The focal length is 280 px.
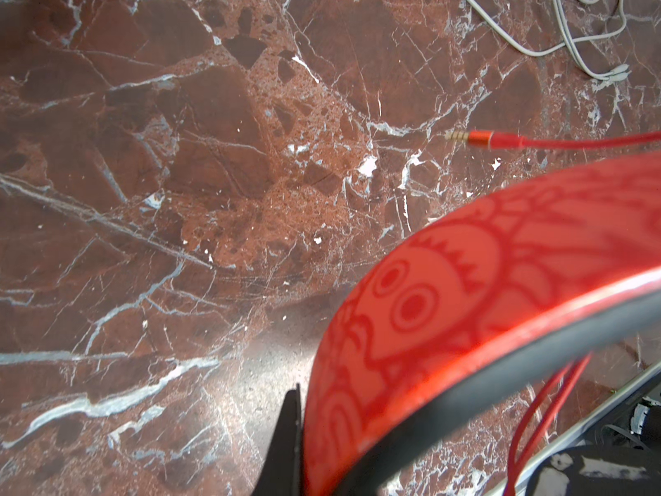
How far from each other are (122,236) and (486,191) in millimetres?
335

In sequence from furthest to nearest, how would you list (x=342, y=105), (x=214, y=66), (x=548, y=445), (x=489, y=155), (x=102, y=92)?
(x=548, y=445), (x=489, y=155), (x=342, y=105), (x=214, y=66), (x=102, y=92)

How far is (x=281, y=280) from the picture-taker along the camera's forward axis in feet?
0.723

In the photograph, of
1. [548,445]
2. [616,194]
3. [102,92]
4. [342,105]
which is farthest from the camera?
[548,445]

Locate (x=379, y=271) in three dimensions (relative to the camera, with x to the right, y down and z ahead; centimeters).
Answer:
(1.2, 0.6, 7.3)

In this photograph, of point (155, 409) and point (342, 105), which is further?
point (342, 105)

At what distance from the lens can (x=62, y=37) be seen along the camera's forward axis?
0.534 feet

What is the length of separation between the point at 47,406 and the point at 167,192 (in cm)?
14.6

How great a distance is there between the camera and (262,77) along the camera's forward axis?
0.214 meters

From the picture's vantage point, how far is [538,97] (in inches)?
13.46

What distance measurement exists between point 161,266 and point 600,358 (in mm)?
521

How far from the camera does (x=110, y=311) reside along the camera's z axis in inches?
6.83

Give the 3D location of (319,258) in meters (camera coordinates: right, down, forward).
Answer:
(-0.010, 0.008, 0.233)

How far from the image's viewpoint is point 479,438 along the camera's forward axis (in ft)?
1.001

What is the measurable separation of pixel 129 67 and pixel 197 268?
0.136 m

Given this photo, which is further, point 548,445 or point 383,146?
point 548,445

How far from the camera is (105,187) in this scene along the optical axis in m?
0.172

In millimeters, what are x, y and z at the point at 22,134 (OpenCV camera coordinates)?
(-189, -65, 155)

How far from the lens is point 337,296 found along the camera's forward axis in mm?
240

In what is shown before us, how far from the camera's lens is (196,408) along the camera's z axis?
19.5 cm

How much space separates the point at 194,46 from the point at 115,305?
7.06 inches

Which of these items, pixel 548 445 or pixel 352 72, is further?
pixel 548 445

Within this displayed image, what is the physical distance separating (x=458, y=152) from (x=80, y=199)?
323mm
